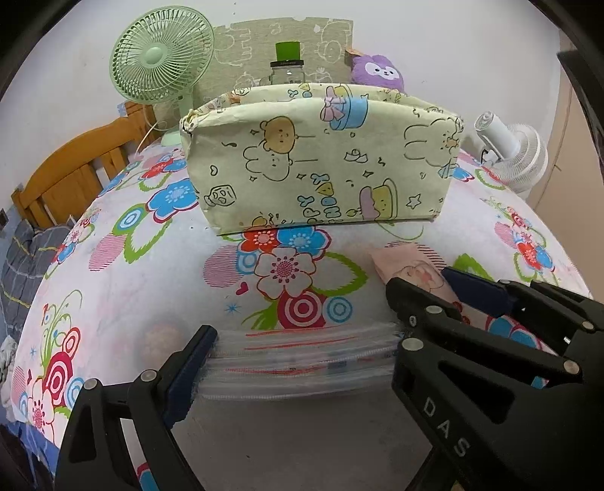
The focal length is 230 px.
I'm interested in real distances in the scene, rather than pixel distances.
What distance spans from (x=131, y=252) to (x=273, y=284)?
14.9 cm

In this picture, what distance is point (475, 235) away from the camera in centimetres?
17.5

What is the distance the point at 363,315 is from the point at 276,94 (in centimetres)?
24.5

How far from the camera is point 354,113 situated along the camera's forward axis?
11.2 cm

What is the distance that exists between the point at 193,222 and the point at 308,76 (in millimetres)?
544

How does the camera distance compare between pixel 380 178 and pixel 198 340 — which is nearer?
pixel 198 340

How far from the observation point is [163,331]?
0.125 m

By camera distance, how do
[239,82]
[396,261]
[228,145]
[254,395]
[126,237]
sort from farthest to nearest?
[239,82], [126,237], [396,261], [228,145], [254,395]

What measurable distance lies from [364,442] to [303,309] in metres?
0.083

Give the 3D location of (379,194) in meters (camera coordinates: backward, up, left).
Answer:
(-0.159, 0.051, -0.055)

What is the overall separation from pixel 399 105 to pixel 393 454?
192 millimetres

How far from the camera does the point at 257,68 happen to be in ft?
1.424

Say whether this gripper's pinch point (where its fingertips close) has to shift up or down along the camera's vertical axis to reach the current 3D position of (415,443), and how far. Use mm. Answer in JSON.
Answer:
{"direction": "down", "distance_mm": 54}

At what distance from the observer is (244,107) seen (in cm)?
10.5

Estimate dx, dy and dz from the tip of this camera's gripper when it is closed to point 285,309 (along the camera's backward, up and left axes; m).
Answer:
(-0.005, 0.008, 0.011)

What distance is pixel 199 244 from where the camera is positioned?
0.578ft

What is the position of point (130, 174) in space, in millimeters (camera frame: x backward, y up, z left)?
(-318, 167, 325)

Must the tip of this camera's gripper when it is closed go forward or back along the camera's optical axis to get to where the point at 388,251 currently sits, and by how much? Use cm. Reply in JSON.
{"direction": "forward", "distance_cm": 2.1}

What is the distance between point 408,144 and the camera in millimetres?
128

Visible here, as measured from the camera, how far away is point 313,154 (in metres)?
0.132

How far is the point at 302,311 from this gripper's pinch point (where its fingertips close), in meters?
0.008

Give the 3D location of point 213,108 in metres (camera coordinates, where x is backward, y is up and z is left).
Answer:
(-0.153, 0.132, 0.077)

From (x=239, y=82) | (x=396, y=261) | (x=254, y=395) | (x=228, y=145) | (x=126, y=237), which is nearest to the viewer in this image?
(x=254, y=395)

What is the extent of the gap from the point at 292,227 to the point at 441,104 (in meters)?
0.749

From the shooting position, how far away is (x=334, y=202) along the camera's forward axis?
0.162 meters

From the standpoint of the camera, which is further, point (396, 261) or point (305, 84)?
point (305, 84)

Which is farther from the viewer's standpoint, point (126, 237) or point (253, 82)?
point (253, 82)
